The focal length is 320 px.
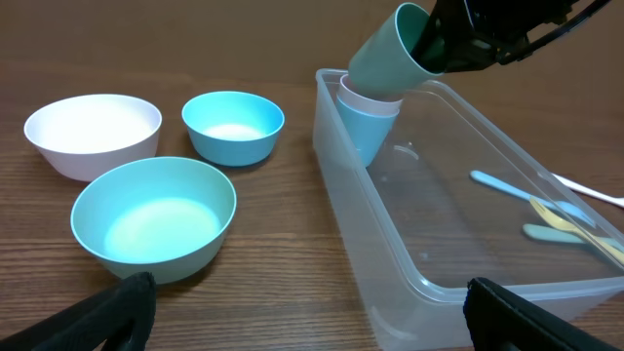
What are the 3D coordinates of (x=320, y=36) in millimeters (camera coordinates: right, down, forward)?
(12, -248, 560)

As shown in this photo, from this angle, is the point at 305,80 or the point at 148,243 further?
the point at 305,80

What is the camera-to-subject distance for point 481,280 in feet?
0.294

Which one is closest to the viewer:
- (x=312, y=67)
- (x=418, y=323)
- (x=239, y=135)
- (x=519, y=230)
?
(x=418, y=323)

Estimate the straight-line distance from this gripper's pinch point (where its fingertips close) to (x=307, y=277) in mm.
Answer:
188

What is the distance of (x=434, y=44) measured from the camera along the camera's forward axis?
0.994ft

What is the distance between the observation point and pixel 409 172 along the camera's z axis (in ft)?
1.413

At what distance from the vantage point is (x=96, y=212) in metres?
0.255

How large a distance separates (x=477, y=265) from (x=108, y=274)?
334mm

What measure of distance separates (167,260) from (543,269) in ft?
1.024

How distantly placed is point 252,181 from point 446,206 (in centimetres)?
23.4

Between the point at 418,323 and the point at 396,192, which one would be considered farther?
the point at 396,192

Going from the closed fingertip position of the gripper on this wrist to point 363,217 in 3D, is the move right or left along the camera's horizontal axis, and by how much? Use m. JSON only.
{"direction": "right", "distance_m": 0.040}

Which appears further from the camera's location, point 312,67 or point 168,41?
point 312,67

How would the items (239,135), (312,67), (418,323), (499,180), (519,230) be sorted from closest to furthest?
1. (418,323)
2. (519,230)
3. (499,180)
4. (239,135)
5. (312,67)

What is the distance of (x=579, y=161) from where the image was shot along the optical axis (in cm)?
54.3

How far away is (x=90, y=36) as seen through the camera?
0.506 metres

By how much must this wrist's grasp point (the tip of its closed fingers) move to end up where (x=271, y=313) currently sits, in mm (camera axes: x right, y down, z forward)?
(-32, 72, 149)

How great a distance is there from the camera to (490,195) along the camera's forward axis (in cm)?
34.3

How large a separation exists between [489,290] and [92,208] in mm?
280

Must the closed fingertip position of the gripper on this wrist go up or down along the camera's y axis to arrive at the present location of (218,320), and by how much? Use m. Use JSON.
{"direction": "down", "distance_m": 0.073}

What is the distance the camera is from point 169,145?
38.9cm

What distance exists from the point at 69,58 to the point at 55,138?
0.284 metres

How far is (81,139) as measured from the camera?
1.140 ft

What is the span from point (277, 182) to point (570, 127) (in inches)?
26.38

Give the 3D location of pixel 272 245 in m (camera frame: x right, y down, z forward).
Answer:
(-0.038, 0.064, 0.296)

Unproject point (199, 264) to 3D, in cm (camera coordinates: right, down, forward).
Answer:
(-8.8, 6.8, 24.3)
